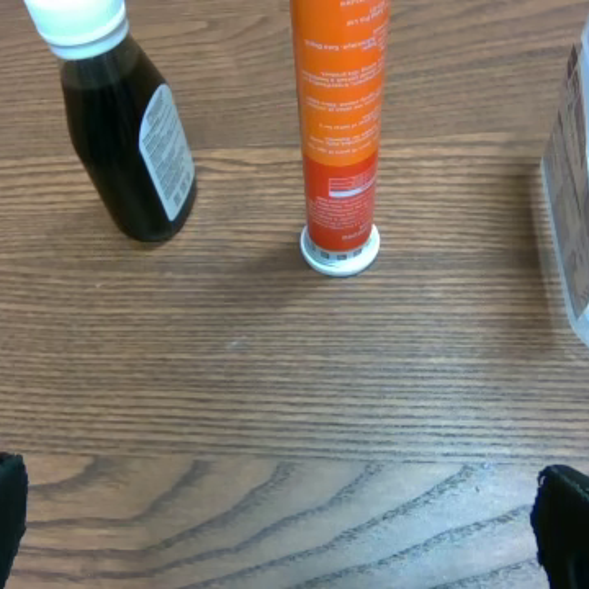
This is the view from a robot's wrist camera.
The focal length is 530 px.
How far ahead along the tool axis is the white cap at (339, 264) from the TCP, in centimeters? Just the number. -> 13.7
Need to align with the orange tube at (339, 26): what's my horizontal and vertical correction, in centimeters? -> right 1.6 and up 7.5
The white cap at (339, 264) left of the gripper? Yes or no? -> no
